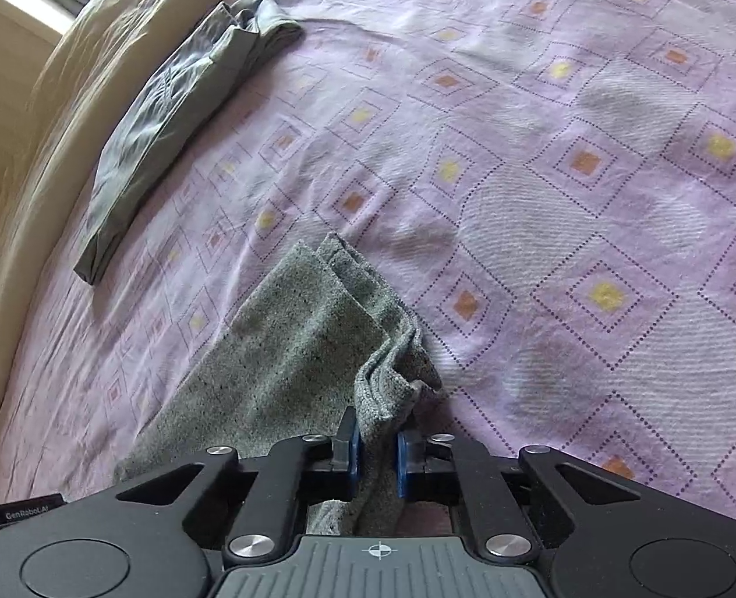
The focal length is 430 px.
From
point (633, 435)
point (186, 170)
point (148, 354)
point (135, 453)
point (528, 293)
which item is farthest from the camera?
point (186, 170)

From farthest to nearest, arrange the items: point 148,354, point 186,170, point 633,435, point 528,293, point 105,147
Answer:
point 105,147 → point 186,170 → point 148,354 → point 528,293 → point 633,435

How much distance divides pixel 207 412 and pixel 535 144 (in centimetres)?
21.2

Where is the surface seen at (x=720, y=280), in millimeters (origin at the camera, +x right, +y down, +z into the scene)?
(115, -8, 108)

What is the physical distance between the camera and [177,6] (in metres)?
0.529

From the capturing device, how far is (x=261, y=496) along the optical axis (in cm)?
7.0

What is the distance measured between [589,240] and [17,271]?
2.829 feet

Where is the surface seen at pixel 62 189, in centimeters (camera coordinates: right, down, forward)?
(-51.5, -19.1, 58.6)

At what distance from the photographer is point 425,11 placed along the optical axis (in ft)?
0.811

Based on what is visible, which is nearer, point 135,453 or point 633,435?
point 633,435

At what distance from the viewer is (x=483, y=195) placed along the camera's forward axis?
0.173m

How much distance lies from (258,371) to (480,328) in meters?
0.112

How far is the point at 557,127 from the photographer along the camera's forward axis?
16.3cm

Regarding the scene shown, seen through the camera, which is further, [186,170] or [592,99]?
[186,170]

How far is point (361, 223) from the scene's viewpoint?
20.9 centimetres

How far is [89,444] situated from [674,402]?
0.439 metres

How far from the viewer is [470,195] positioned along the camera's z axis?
0.177 metres

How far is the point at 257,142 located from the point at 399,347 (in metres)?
0.207

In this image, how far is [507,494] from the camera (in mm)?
69

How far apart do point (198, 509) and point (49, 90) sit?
1270 millimetres

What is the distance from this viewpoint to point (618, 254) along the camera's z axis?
5.26 inches

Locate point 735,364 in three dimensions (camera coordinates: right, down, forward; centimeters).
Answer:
(11.3, 1.9, 9.8)
